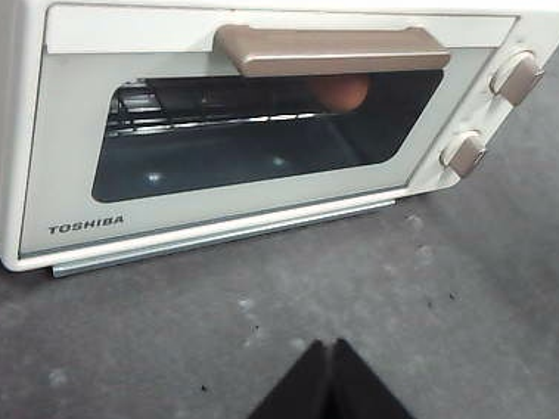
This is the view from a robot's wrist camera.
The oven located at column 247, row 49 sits 8.1in from the gripper's fingertips.
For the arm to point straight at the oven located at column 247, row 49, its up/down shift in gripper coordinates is 1.1in up.
